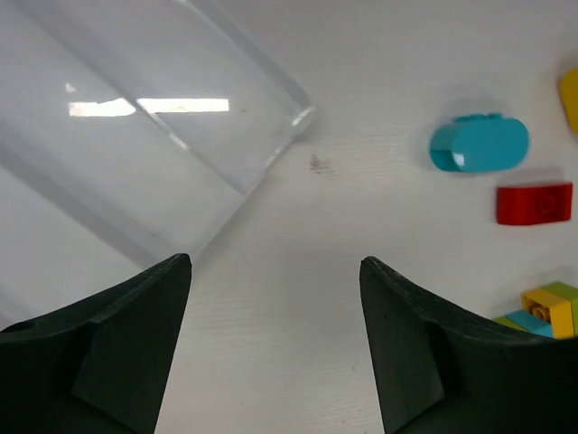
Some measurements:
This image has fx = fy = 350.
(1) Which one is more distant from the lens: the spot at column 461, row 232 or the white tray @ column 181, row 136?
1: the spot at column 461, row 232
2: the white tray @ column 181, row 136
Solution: 1: the spot at column 461, row 232
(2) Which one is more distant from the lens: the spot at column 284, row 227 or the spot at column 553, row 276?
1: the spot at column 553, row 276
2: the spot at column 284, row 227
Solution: 1: the spot at column 553, row 276
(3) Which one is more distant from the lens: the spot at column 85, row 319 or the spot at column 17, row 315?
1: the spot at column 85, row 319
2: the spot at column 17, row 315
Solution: 2: the spot at column 17, row 315
